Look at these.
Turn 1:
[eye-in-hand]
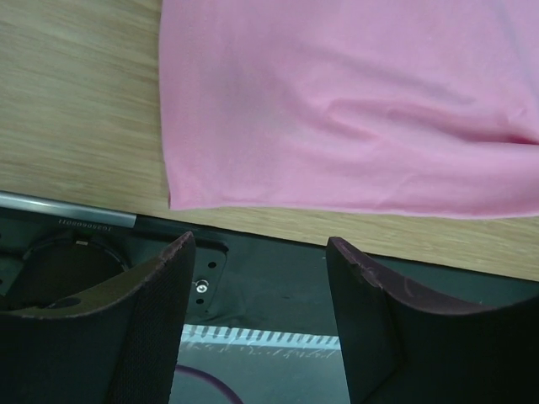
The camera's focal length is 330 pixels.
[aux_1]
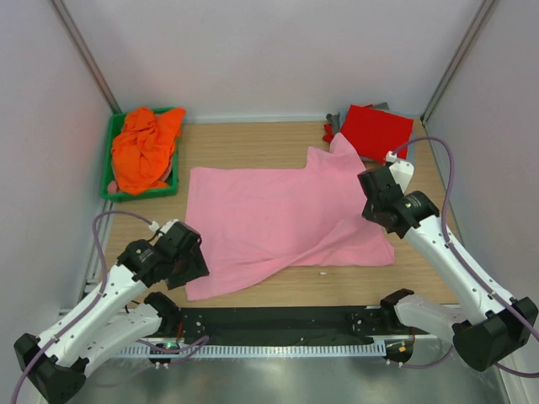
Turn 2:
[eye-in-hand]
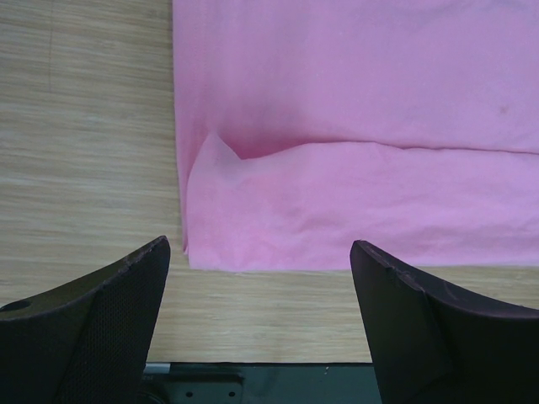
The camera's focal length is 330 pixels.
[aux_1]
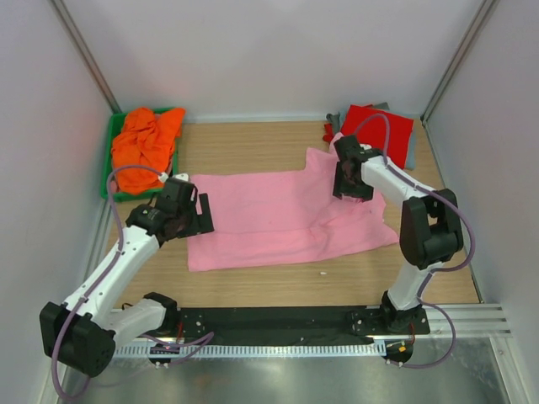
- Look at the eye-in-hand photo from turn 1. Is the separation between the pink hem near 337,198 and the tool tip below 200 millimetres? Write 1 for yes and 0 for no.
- 1
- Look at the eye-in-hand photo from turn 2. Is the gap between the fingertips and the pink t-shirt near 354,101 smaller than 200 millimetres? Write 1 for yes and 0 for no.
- 1
